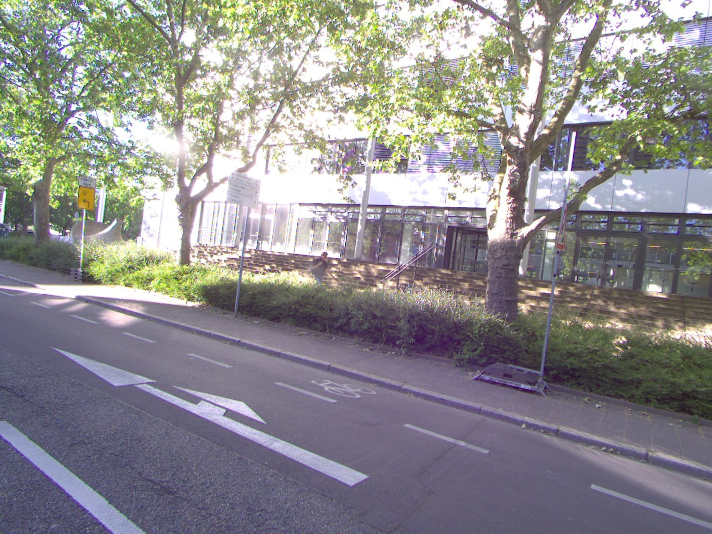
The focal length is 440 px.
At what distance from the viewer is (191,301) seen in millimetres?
12834

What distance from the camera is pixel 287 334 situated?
32.2ft

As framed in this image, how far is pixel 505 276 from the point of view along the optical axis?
851 centimetres

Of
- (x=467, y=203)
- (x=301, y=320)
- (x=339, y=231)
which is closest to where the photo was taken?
(x=301, y=320)

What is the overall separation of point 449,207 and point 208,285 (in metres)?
13.7

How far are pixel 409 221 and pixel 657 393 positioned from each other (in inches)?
696

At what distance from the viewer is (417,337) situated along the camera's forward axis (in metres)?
9.33

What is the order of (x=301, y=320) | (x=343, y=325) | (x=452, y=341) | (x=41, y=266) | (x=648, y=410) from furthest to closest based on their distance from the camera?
(x=41, y=266), (x=301, y=320), (x=343, y=325), (x=452, y=341), (x=648, y=410)

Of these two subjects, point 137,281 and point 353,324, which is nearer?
point 353,324

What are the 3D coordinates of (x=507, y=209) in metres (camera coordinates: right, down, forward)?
(2.99, -1.10, 8.62)

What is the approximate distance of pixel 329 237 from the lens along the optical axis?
3046 cm

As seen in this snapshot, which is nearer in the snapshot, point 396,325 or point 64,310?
point 396,325

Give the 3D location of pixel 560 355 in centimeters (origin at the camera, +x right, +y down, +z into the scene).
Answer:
(355, 148, 750)

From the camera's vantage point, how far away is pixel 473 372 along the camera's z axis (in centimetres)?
790

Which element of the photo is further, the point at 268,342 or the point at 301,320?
the point at 301,320

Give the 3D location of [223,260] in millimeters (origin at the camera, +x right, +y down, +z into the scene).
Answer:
(-6918, -336, 23202)

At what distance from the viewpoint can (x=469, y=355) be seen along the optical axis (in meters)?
8.03

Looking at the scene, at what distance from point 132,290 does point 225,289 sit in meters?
3.97

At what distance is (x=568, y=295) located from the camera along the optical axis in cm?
1456

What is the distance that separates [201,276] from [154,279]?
4.99ft

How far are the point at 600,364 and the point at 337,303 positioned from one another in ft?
17.3

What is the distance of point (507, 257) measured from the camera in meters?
8.51

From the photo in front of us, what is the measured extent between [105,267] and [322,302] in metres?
8.74
